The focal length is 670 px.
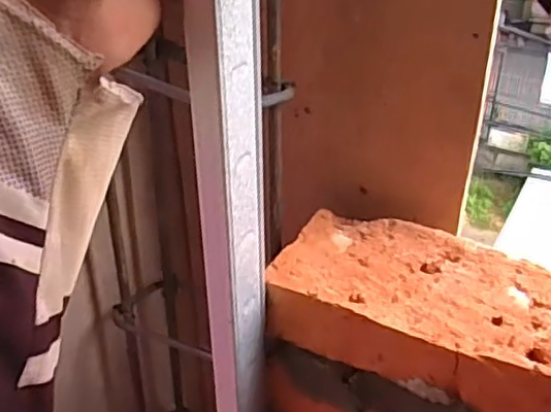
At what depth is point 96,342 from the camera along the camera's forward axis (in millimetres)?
594

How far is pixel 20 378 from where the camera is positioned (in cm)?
25.5

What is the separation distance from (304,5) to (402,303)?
0.21 metres

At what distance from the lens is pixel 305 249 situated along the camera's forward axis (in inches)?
18.17

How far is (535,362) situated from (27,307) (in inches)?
10.51

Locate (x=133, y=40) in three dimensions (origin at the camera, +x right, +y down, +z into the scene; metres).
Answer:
(-0.061, -0.071, 0.290)

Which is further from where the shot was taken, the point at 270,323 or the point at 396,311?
the point at 270,323

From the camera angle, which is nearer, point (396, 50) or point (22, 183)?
point (22, 183)

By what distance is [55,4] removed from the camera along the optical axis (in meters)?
0.25

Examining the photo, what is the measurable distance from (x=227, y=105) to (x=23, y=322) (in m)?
0.14

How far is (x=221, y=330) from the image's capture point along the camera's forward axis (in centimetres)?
41.2

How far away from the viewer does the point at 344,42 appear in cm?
45.4

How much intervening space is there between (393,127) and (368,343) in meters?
0.15

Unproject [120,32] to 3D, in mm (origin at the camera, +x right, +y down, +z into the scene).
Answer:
(-64, -72, 282)

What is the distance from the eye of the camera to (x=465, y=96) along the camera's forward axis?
1.401 ft

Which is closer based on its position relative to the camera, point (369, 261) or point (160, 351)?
point (369, 261)

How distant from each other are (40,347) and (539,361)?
0.26 metres

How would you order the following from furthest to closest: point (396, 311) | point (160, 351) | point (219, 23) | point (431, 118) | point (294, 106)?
point (160, 351)
point (294, 106)
point (431, 118)
point (396, 311)
point (219, 23)

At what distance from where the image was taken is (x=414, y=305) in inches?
16.32

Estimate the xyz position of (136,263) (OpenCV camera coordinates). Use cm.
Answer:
(-12.5, 5.2, 61.0)

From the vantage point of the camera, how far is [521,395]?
37.3 cm

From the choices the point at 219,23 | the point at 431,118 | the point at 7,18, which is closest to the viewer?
the point at 7,18

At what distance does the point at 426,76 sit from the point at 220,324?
0.21m
